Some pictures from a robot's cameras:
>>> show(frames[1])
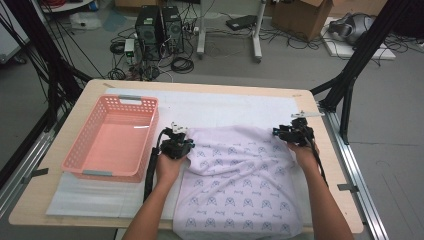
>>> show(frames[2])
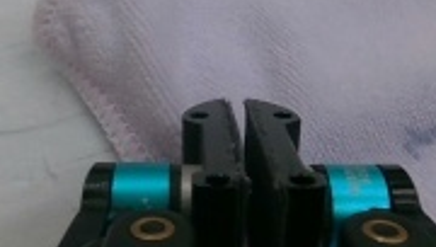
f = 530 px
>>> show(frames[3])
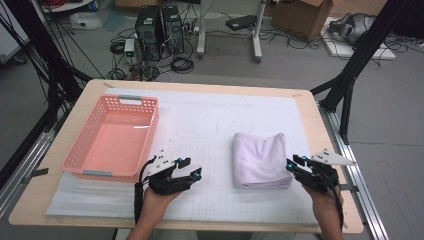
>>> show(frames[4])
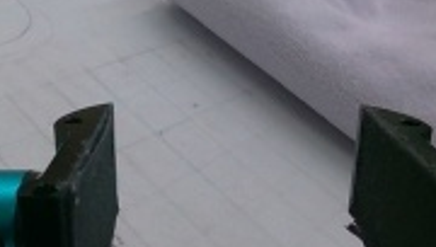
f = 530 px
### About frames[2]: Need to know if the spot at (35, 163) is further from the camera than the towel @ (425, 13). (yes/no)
No

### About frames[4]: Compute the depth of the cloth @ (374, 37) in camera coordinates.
25 cm

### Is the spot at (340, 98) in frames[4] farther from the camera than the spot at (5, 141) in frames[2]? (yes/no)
Yes

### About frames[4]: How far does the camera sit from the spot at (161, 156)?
21 cm

